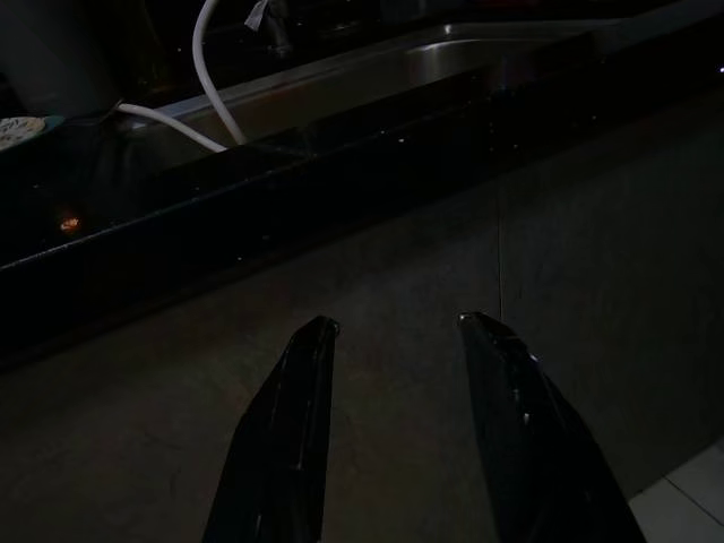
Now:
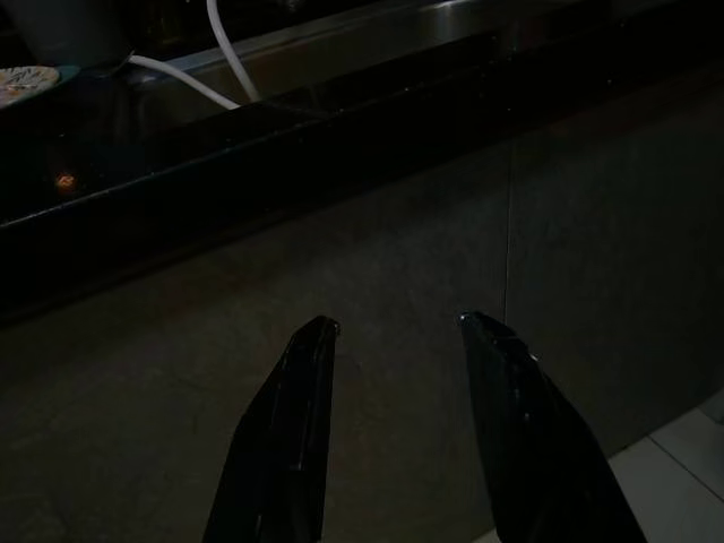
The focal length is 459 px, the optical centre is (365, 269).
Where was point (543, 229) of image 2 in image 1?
[537, 267]
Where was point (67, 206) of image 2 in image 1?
[22, 263]
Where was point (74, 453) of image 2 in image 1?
[37, 524]
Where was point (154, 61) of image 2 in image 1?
[143, 108]
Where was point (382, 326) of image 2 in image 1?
[372, 374]
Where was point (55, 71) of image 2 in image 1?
[41, 121]
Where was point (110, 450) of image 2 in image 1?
[78, 519]
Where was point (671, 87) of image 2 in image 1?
[659, 121]
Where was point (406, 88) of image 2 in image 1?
[383, 130]
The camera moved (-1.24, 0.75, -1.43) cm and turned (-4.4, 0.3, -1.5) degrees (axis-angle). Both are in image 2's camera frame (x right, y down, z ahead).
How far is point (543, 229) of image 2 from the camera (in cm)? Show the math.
Same point in image 1: (537, 267)
Lens distortion: small
Without the rotation = (537, 267) rotated by (4.4, -0.3, 1.5) degrees = (535, 236)
Parallax in x = 535 − 543 = -8 px, too small to triangulate
Depth by eye ≈ 40.0 cm
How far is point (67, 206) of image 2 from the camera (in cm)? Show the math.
Same point in image 1: (22, 263)
Lens distortion: small
Without the rotation = (22, 263) rotated by (4.4, -0.3, 1.5) degrees = (17, 218)
Parallax in x = 17 − 67 = -50 px
Pixels from centre = 17 − 365 = -348 px
Depth = (focal length × move right − pixels from centre × move ahead) / parallax = (459 × (-1.24) − (-348) × (-1.43)) / (-50) = (-569.16 − 497.64) / (-50) = -1066.8 / (-50) = 21.3 cm
